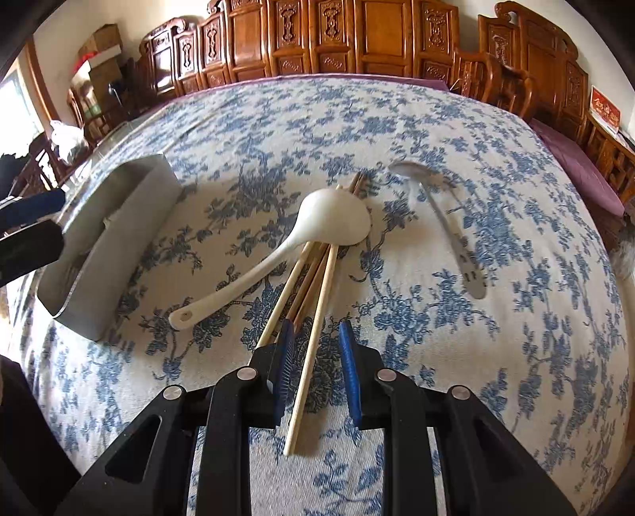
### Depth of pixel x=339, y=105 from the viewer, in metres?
It's roughly 0.337 metres from the lens.

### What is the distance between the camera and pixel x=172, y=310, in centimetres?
The depth is 16.3 centimetres.

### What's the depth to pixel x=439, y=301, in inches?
Depth: 5.8 inches.

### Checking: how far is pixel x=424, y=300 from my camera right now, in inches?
Pixel x=424, y=300 sits about 5.9 inches away.

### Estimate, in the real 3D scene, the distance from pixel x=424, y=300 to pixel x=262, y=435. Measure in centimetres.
Straight line: 13.1 centimetres.

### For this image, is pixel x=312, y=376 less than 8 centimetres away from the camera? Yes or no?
no

